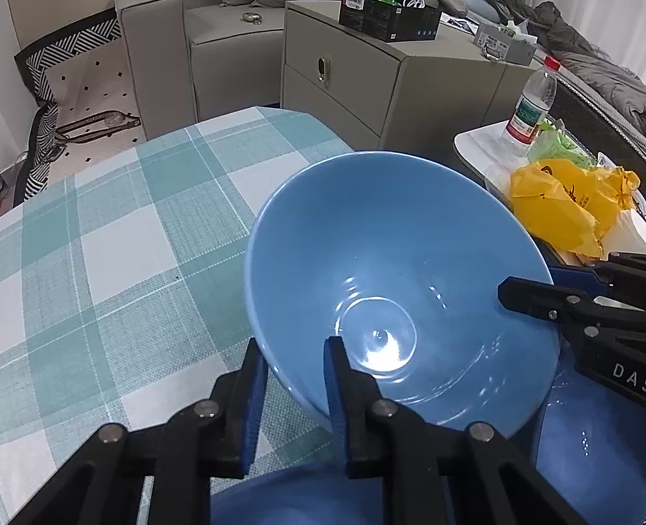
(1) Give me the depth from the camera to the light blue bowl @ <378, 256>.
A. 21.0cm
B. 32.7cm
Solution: A
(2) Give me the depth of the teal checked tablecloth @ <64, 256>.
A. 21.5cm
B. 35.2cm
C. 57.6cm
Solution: A
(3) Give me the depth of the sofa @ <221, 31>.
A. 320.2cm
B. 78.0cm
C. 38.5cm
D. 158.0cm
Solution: B
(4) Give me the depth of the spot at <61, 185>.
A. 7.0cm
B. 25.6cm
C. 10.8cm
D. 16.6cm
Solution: B
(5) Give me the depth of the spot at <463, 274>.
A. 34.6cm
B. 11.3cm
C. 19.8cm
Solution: C
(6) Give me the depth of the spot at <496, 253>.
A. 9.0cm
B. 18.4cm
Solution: B
